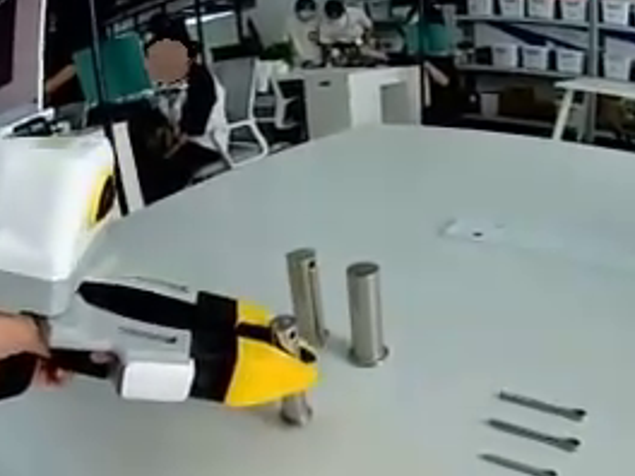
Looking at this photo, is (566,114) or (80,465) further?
(566,114)

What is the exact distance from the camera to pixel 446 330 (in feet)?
1.132

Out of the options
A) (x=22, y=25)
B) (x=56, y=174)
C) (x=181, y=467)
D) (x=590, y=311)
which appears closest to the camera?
(x=56, y=174)

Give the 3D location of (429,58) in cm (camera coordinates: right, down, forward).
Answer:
(92.0, -156.3, 412.4)

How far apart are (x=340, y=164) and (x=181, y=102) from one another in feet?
6.520

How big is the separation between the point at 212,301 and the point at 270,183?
521 millimetres

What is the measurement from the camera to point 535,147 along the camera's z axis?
896 millimetres

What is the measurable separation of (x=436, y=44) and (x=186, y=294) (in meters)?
4.357

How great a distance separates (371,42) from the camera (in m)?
4.876

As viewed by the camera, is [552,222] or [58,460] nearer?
[58,460]

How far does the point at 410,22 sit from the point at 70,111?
286.5cm

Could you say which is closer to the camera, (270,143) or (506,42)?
(270,143)

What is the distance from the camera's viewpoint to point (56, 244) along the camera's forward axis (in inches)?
6.99

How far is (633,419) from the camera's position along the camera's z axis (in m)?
0.238

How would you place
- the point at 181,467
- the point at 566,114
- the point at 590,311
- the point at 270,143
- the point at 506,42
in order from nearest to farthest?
1. the point at 181,467
2. the point at 590,311
3. the point at 566,114
4. the point at 270,143
5. the point at 506,42

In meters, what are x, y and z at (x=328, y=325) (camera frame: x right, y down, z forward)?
(0.008, 0.063, 0.366)

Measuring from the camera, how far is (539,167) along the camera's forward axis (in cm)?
76.5

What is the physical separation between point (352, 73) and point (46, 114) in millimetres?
3140

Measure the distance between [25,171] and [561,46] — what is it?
5379mm

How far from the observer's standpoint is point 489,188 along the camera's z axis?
65.8 centimetres

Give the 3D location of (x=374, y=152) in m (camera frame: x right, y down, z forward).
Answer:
(0.100, -0.156, 0.912)

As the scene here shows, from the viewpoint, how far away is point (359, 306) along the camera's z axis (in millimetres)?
304

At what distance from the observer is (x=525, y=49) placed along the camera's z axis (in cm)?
476.6
